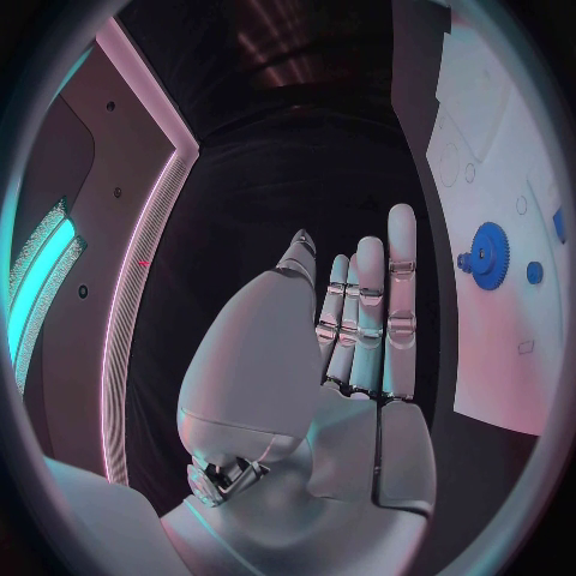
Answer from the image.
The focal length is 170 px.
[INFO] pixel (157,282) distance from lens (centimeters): 102
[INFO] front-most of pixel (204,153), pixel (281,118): pixel (281,118)
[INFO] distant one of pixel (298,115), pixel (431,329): pixel (298,115)
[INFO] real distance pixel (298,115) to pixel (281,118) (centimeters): 15
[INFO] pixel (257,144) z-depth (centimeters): 106
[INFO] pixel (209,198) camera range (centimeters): 105
